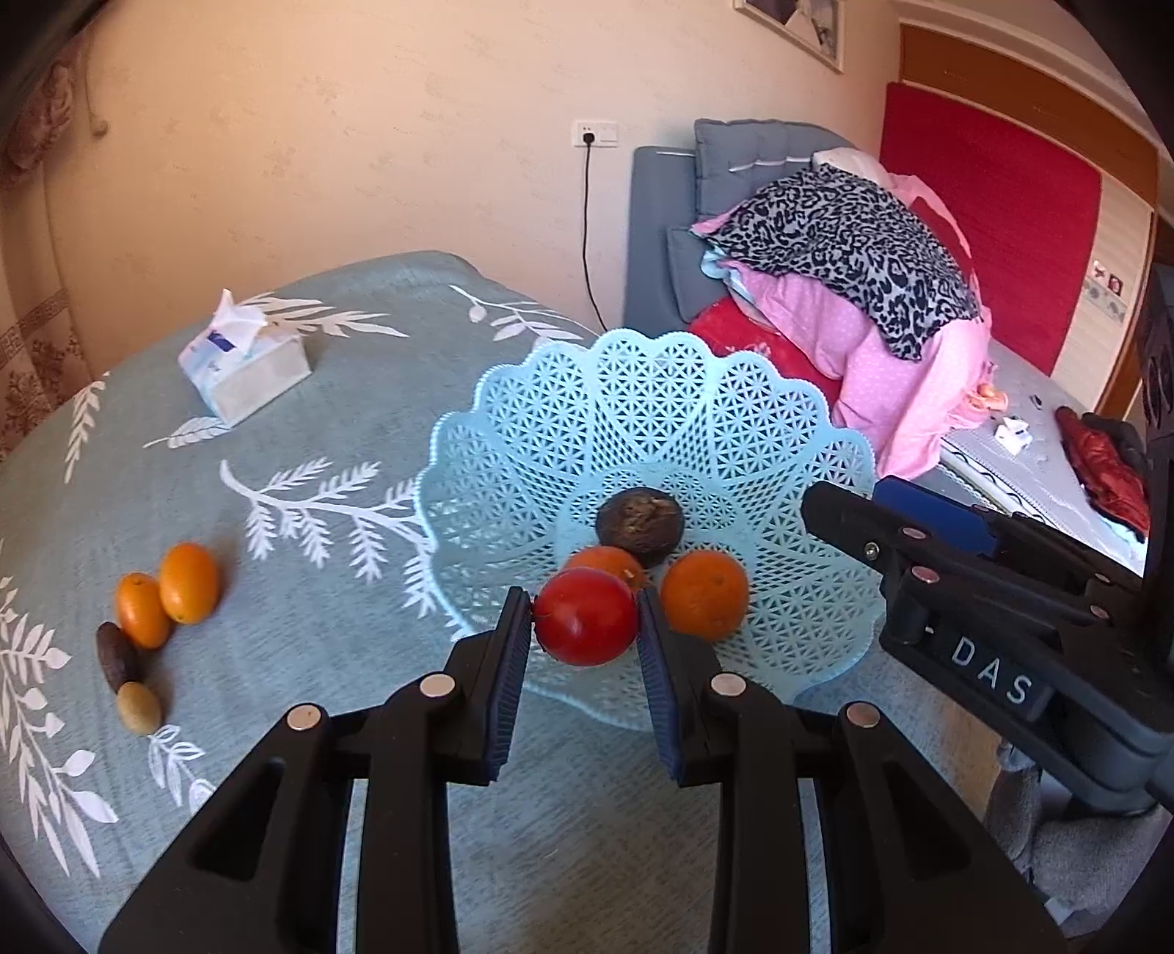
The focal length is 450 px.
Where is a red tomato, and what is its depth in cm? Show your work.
Location: (585, 615)
Opposite edges: (585, 567), (585, 666)
Size in the image = 666 - 567 = 99 px
Real size ≈ 2.5 cm
Depth = focal length × real size / size in the image = 450 × 2.5 / 99 = 11.4 cm
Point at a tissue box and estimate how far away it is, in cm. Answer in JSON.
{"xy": [246, 371], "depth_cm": 27.2}
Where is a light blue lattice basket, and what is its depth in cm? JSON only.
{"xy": [514, 441], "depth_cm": 23.7}
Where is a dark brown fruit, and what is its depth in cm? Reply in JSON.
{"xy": [640, 516], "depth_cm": 20.2}
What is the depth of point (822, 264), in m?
0.994
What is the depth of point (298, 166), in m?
0.690
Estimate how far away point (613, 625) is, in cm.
10.6
